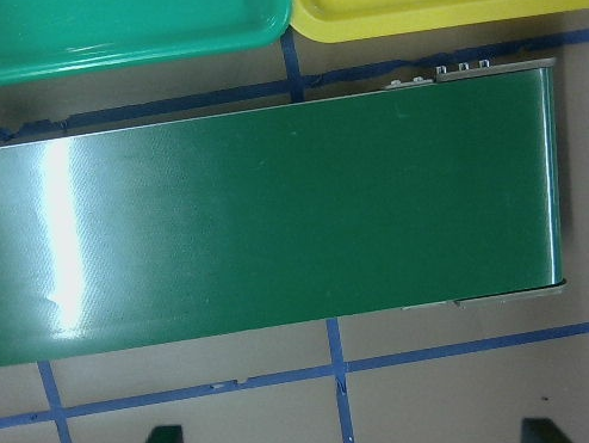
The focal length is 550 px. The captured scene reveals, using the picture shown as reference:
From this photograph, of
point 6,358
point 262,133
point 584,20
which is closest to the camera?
point 262,133

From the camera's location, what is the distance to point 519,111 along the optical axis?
14.25 inches

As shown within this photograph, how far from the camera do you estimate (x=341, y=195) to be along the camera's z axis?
373 millimetres

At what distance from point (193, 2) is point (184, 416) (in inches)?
13.29

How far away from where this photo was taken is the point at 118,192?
37.3 cm

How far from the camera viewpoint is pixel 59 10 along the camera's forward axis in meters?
0.412

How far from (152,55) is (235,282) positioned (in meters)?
0.169

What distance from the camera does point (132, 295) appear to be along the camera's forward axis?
0.386m

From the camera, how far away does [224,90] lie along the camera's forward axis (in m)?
0.428

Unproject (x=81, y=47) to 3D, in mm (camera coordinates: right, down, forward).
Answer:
(-157, -129, 417)

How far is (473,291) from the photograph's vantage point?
385 millimetres

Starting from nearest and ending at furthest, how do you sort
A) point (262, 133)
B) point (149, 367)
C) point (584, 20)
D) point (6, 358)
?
point (262, 133), point (6, 358), point (584, 20), point (149, 367)

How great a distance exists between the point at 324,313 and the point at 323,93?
0.168 metres

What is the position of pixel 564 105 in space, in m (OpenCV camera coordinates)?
(0.211, -0.091, 0.431)

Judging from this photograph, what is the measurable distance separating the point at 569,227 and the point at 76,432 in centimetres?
45.5

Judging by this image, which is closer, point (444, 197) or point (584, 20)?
point (444, 197)

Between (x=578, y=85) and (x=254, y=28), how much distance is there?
9.97 inches

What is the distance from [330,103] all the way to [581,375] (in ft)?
1.093

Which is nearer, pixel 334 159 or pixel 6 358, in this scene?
pixel 334 159

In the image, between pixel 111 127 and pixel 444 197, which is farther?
pixel 111 127

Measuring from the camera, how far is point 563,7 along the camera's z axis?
390 mm

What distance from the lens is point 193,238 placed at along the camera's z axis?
1.243ft

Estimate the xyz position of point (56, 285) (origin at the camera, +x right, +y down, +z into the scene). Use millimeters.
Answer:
(-164, 44, 385)
